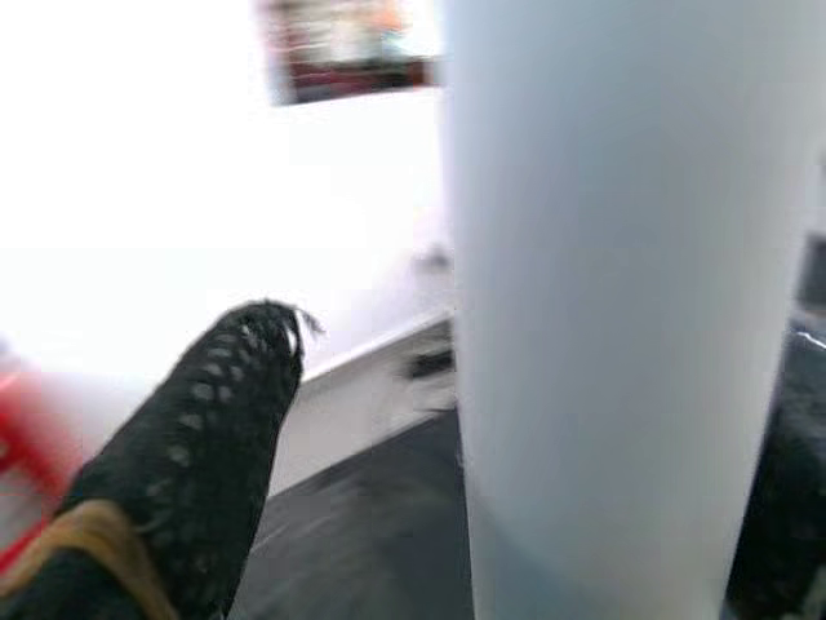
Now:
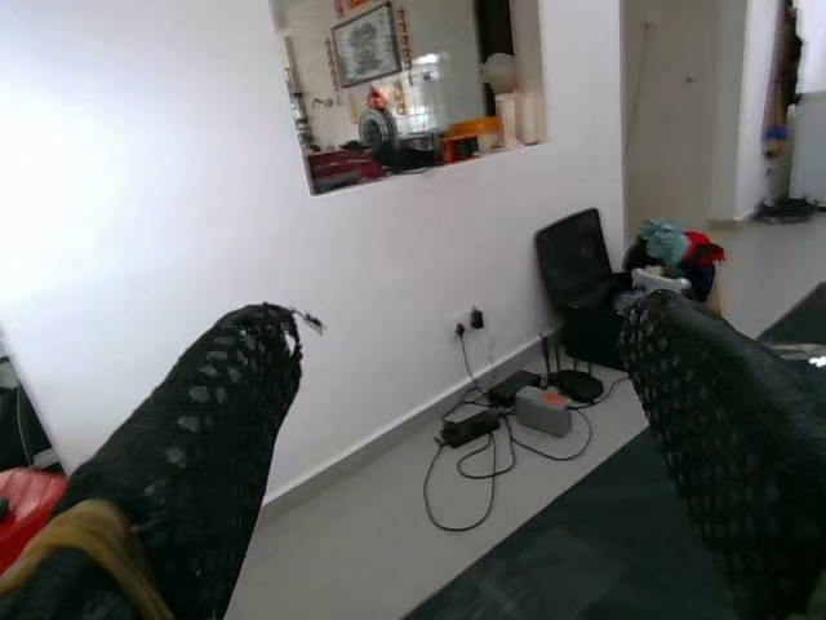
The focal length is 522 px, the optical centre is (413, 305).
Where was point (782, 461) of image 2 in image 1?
on the gripper
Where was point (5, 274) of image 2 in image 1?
out of view
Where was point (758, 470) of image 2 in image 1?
on the gripper
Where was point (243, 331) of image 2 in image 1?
on the gripper
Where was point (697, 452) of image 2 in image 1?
on the gripper
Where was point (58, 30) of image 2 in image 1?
out of view
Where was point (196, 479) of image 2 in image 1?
on the gripper
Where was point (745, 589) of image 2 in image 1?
on the gripper
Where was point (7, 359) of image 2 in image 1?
out of view
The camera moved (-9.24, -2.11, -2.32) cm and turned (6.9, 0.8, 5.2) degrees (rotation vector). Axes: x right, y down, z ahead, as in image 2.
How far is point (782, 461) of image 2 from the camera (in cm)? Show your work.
Same point in image 1: it moves with the camera, so can't triangulate
Depth ≈ 6.0 cm
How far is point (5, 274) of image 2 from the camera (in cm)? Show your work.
Same point in image 1: out of view, so can't triangulate
Depth ≈ 92.7 cm
